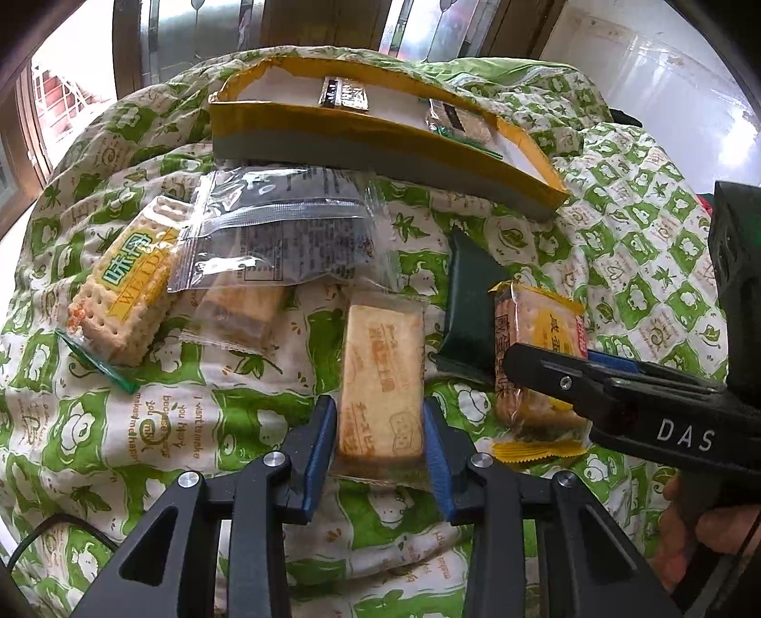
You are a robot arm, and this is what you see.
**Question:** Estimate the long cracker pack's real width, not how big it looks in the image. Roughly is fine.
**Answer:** 33 mm.

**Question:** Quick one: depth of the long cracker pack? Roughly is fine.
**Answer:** 116 mm.

